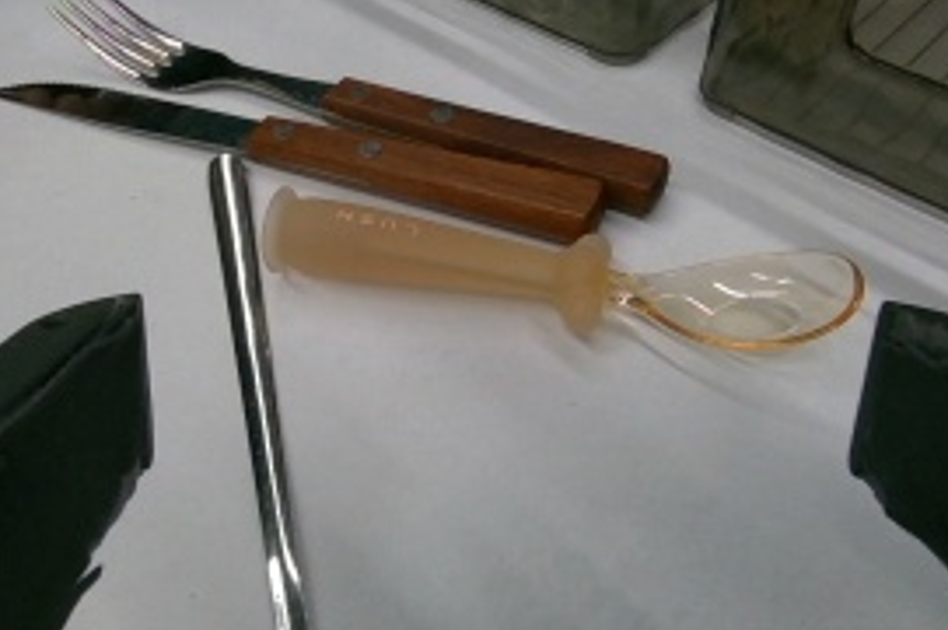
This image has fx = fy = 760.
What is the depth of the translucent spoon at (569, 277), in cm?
16.9
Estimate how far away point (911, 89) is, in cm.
16.8
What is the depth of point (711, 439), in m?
0.148
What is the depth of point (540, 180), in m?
0.183
